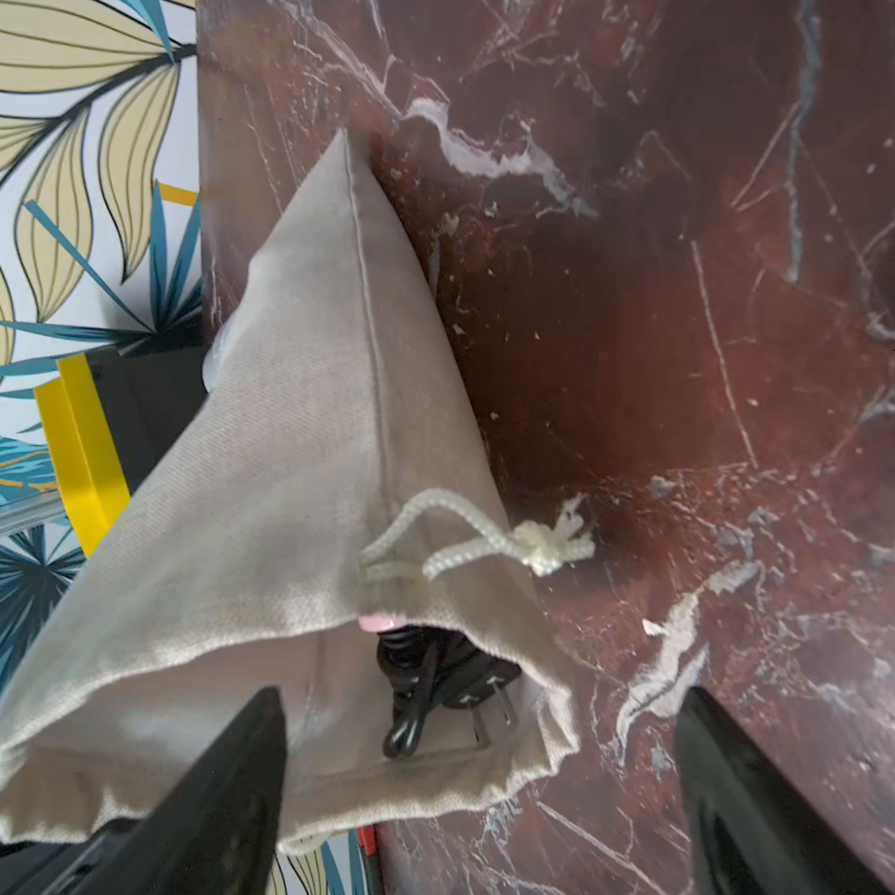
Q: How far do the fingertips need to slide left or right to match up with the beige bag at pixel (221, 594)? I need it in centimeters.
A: Left 5.5 centimeters
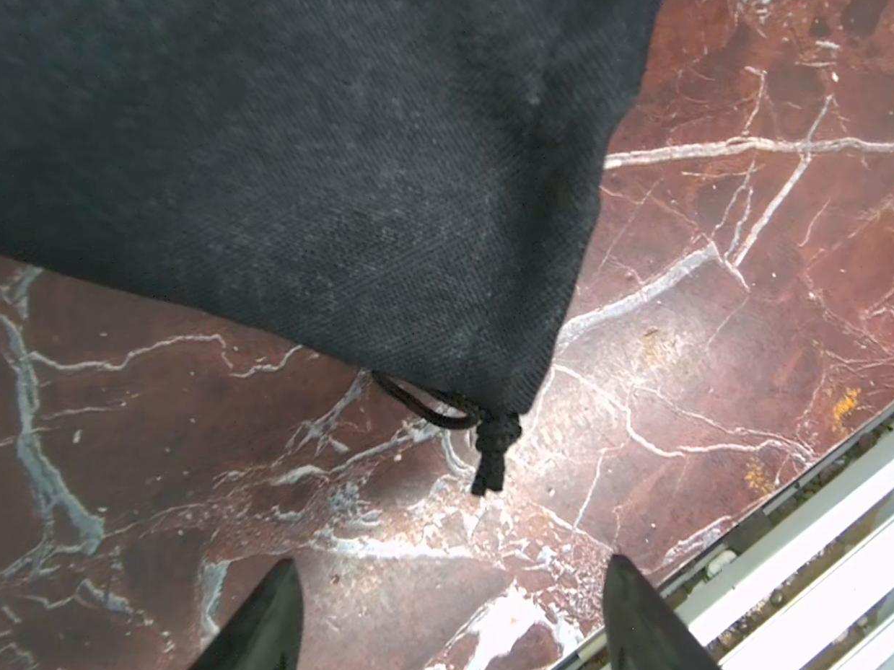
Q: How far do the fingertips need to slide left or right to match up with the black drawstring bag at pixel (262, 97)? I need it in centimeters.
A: Left 4.8 centimeters
